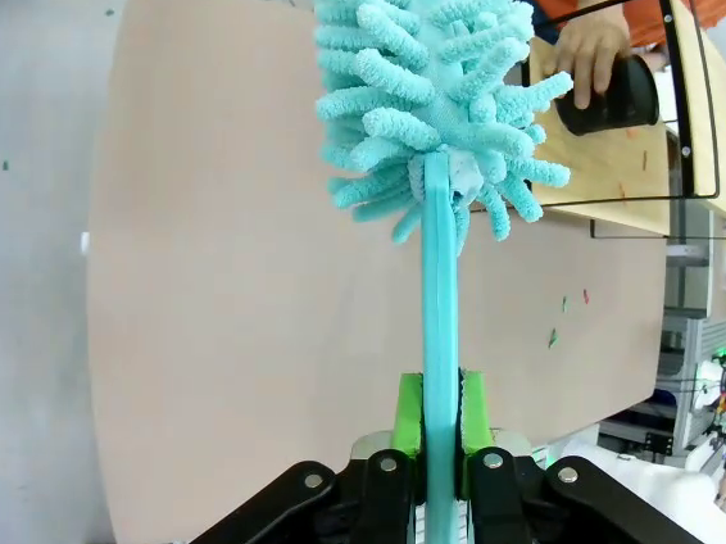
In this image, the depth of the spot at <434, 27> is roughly 5.3 inches.
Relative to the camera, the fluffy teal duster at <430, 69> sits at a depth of 5.3 inches.
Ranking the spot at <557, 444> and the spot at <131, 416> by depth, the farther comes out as the spot at <557, 444>.
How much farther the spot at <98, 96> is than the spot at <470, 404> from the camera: 39.3 inches.
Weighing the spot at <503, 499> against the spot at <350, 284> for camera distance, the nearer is the spot at <503, 499>.
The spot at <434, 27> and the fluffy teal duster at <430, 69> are 0.6 inches apart.
